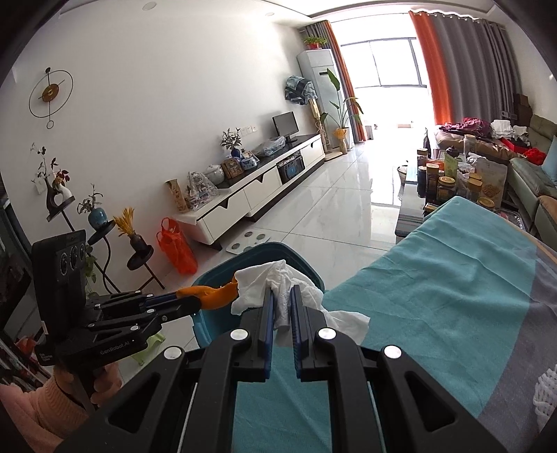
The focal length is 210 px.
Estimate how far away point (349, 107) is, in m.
2.718
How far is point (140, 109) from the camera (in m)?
1.161
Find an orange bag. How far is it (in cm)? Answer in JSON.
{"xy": [178, 246], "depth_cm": 139.0}
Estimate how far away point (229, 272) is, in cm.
39.3
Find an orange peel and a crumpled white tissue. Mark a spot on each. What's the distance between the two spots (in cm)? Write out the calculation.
Orange peel: at (218, 298), depth ≈ 19.0 cm
Crumpled white tissue: at (265, 282), depth ≈ 13.0 cm
Gap across the image ≈ 5.6 cm
Depth gap = 19.0 - 13.0 = 6.0 cm
Straight-line distance = sqrt(gap across the image^2 + depth gap^2) = sqrt(5.6^2 + 6.0^2) = 8.2 cm
